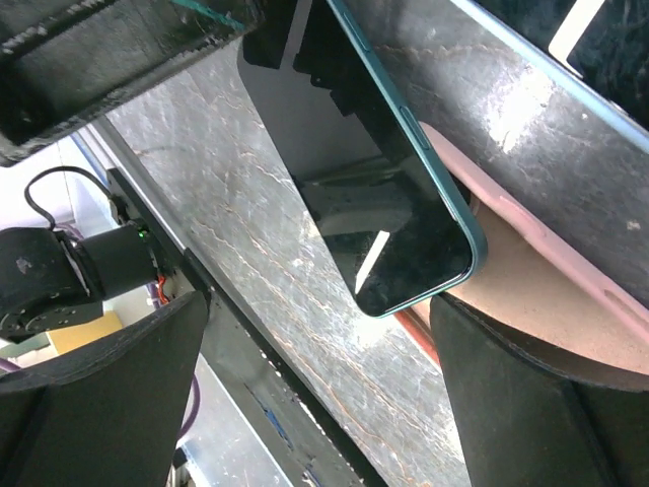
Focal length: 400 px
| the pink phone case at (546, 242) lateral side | right |
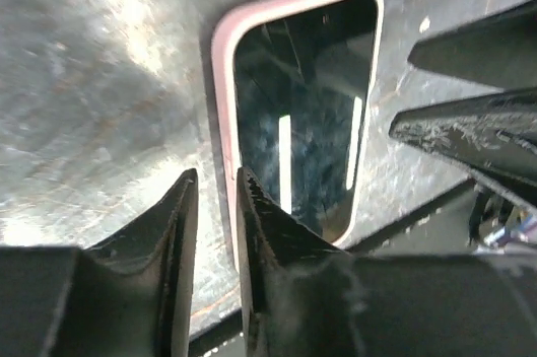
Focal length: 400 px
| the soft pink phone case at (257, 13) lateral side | right |
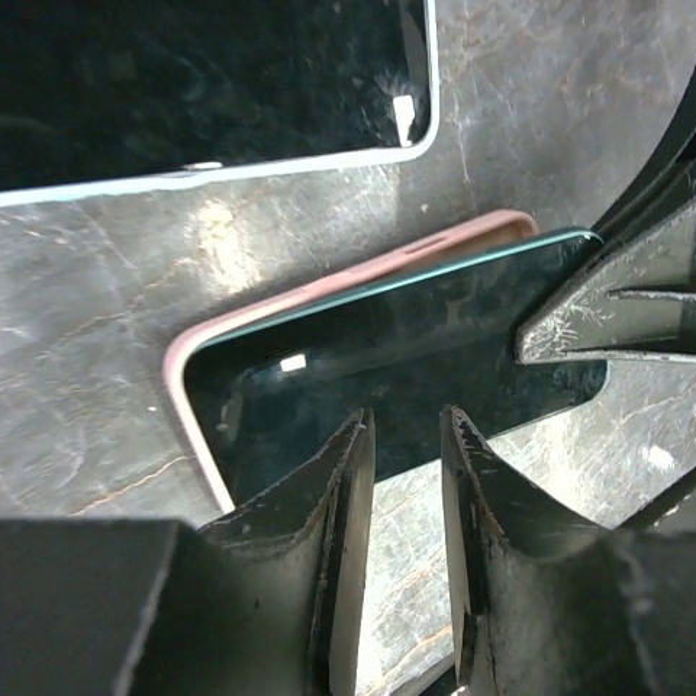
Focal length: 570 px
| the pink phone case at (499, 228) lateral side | right |
